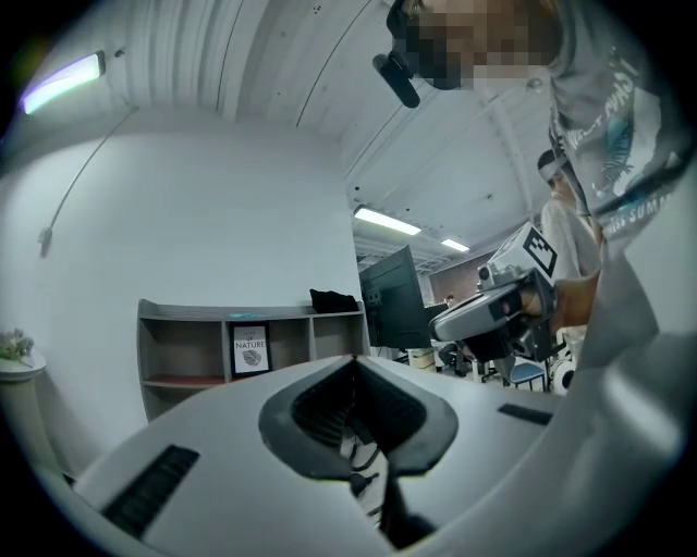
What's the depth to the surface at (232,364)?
Approx. 0.477 m.
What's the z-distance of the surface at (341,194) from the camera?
Approx. 1.096 m.
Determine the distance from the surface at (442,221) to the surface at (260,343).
Approx. 3.542 m.
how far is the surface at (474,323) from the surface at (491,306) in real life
Approx. 0.024 m.
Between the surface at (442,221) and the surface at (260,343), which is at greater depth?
The surface at (442,221).
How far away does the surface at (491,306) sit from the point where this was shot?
Approx. 0.126 m.
